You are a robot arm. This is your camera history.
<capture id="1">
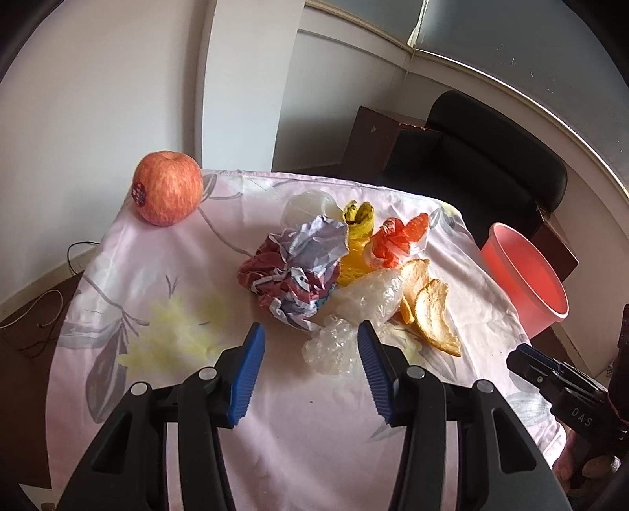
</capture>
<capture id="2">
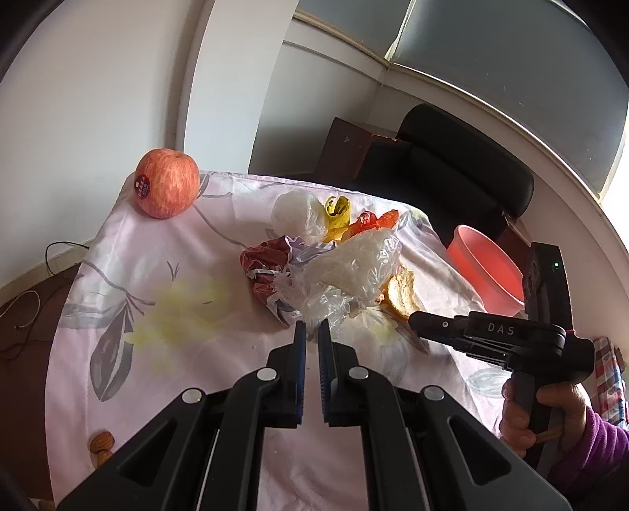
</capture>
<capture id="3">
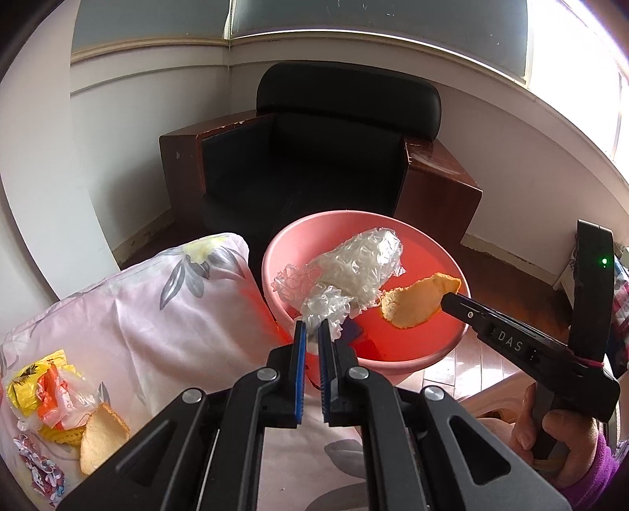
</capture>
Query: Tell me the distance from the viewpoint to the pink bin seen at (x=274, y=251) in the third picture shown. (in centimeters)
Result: 24.7 cm
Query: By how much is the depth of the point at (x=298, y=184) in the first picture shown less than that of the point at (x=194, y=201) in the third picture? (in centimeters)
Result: 37.8 cm
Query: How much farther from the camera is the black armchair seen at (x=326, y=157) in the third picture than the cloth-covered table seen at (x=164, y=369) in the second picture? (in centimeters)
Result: 75.8 cm
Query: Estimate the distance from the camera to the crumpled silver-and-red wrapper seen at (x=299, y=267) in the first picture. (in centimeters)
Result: 16.5 cm
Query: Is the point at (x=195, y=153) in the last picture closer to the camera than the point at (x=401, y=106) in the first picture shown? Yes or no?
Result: yes
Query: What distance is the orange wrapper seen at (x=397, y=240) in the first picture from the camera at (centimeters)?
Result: 19.6 cm
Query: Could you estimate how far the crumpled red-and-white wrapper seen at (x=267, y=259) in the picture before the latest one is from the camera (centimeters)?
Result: 20.5 cm
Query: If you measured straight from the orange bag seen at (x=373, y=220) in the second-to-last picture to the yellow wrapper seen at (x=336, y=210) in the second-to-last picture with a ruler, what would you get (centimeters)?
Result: 4.6 cm
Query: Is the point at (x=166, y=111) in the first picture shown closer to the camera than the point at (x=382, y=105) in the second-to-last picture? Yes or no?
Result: yes
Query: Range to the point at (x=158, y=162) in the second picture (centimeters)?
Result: 19.7 cm
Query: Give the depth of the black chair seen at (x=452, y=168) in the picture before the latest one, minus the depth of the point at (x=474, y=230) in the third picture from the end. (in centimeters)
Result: 32.1 cm
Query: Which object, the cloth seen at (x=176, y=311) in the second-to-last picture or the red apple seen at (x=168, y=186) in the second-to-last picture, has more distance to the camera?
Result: the red apple
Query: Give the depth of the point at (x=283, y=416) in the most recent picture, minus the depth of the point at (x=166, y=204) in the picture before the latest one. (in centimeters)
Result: -15.3 cm
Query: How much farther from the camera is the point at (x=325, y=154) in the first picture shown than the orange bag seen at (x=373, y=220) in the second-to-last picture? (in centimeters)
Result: 105.9 cm
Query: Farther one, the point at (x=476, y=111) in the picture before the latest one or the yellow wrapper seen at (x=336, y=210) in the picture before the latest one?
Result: the point at (x=476, y=111) in the picture before the latest one
